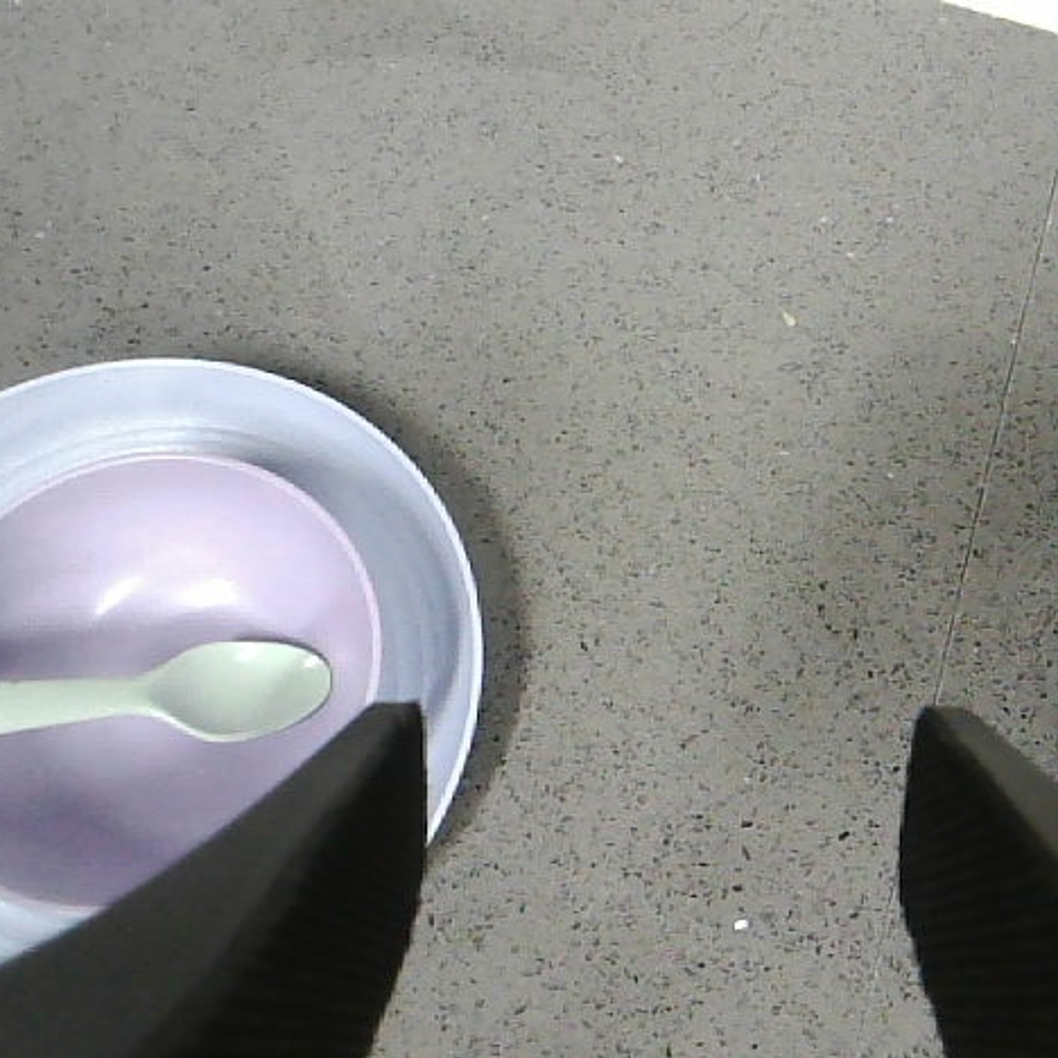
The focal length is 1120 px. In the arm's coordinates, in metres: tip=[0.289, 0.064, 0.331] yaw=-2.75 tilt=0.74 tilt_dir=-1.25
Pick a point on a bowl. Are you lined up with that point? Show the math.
Bowl: at (64, 423)
Where the gripper would land if lowered vertically: (601, 892)
Offset right in the image ≈ -0.193 m
Offset up in the image ≈ 0.151 m
Image right, in the arm's axes = (cos(yaw), sin(yaw)) = (cos(-2.75), sin(-2.75)) = (-0.924, -0.382)
Image up, in the arm's axes = (-sin(yaw), cos(yaw)) = (0.382, -0.924)
Move = offset right × image right + offset up × image up = -0.193 × (-0.924, -0.382) + 0.151 × (0.382, -0.924) = (0.236, -0.066) m
Goal = tip + move = (0.289, 0.064) + (0.236, -0.066) = (0.525, -0.002) m
Length of the move = √(0.236² + (-0.066)²) = 0.245 m
Lined up (within 0.02 m)? 0.245 ≥ 0.02, so no
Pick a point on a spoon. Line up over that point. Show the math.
Spoon: at (229, 690)
Where the gripper would land if lowered vertically: (601, 892)
Offset right in the image ≈ -0.120 m
Offset up in the image ≈ 0.058 m
Image right, in the arm's axes = (cos(yaw), sin(yaw)) = (cos(-2.75), sin(-2.75)) = (-0.924, -0.382)
Image up, in the arm's axes = (-sin(yaw), cos(yaw)) = (0.382, -0.924)
Move = offset right × image right + offset up × image up = -0.120 × (-0.924, -0.382) + 0.058 × (0.382, -0.924) = (0.133, -0.008) m
Goal = tip + move = (0.289, 0.064) + (0.133, -0.008) = (0.422, 0.056) m
Length of the move = √(0.133² + (-0.008)²) = 0.133 m
Lined up already (within 0.02 m)? 0.133 ≥ 0.02, so no
